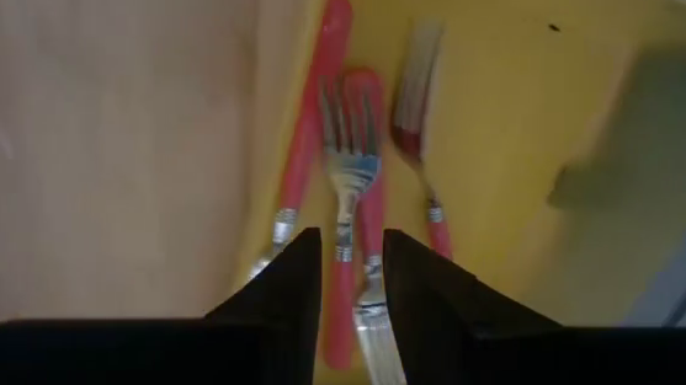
In the end effector's own frame, reaching the yellow tray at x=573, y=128 takes a move of 13.0 cm right, 0.7 cm up and 12.6 cm forward.
The gripper's remaining advance to be level with the slim utensil at x=411, y=105 is 9.9 cm.
Centering the claw on the slim utensil at x=411, y=105 means moving it 3.2 cm right and 2.4 cm up.
